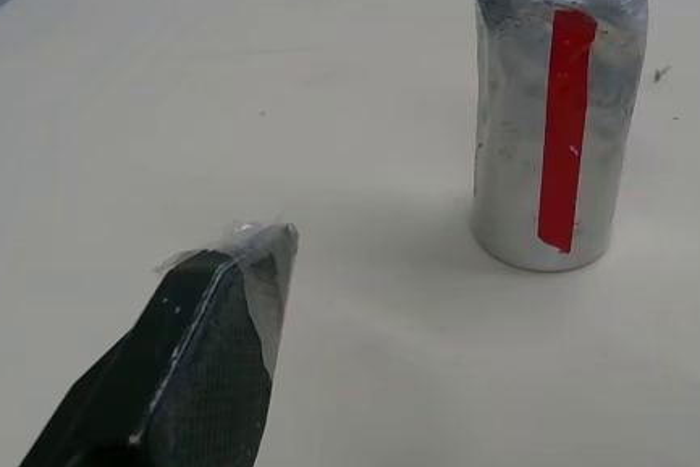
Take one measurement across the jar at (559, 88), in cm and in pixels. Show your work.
Actual span ≈ 4.6 cm
Endpoints: (480, 83), (636, 94)
Apparent span = sqrt((636 - 480)^2 + (94 - 83)^2) = 156 px
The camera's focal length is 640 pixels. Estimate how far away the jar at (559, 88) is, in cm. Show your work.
Depth = focal length * actual span / apparent span = 640 * 4.6 / 156 = 18.9 cm
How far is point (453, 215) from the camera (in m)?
0.232
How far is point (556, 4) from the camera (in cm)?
16.7
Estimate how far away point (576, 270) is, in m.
0.207
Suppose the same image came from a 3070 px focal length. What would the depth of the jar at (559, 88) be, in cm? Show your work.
Depth = focal length * actual span / apparent span = 3070 * 4.6 / 156 = 90.5 cm
